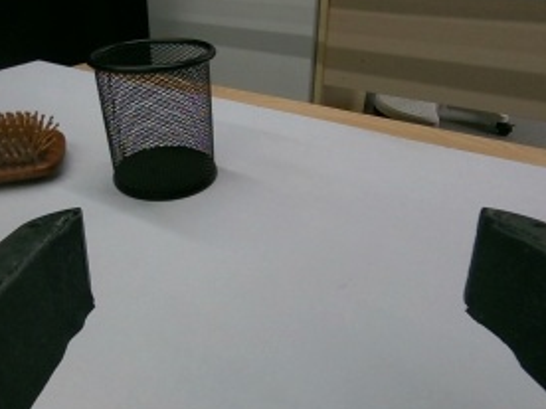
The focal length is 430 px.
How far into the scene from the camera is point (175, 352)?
20.0 cm

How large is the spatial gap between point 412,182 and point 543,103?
116.3 centimetres

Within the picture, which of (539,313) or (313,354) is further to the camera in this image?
(313,354)

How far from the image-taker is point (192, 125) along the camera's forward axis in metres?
0.299

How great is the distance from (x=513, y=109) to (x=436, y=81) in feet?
0.761

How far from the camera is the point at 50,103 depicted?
0.482 meters

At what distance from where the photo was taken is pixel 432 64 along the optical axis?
135.8cm

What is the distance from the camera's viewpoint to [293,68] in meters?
1.525

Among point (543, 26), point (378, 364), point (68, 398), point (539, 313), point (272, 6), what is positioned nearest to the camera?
point (539, 313)

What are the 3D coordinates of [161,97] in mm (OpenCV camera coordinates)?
(-74, -71, 278)

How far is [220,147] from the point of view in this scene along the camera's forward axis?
0.395m

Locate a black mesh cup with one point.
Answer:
(159,111)

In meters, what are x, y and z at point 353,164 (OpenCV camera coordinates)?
(0.067, -0.034, 0.372)

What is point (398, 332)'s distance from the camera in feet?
0.716

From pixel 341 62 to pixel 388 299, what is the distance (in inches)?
53.85

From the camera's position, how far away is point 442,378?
0.198 m

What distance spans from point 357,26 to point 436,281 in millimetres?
1314

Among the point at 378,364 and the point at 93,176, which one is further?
the point at 93,176
